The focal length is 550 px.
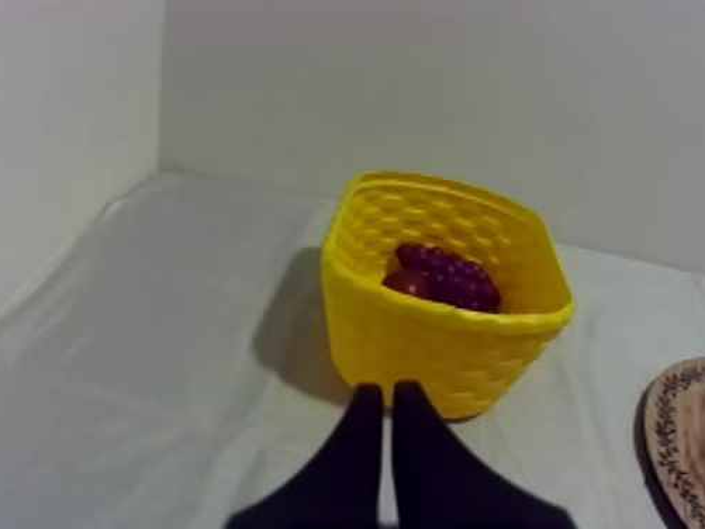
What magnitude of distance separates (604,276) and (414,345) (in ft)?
1.291

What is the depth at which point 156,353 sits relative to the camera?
1.409 ft

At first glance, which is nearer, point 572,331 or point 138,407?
point 138,407

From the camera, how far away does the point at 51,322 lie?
1.451 ft

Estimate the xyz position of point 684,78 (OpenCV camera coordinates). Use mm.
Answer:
(420, -240, 570)

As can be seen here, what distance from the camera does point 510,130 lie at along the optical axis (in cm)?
64.4

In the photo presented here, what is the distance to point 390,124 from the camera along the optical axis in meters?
0.665

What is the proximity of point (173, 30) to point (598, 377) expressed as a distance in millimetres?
647

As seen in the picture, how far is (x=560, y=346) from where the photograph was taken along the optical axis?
0.507 metres

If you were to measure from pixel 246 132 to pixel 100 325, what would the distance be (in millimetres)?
346

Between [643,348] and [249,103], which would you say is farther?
[249,103]

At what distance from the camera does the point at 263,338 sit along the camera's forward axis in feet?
1.513

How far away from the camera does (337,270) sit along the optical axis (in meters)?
0.360

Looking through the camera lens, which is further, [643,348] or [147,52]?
[147,52]

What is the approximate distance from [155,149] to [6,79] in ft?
1.049

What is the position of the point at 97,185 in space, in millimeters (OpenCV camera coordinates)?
(-293, -91, 574)

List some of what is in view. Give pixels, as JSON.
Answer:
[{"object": "small red fruit", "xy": [407, 284]}]

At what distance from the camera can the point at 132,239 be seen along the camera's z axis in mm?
580
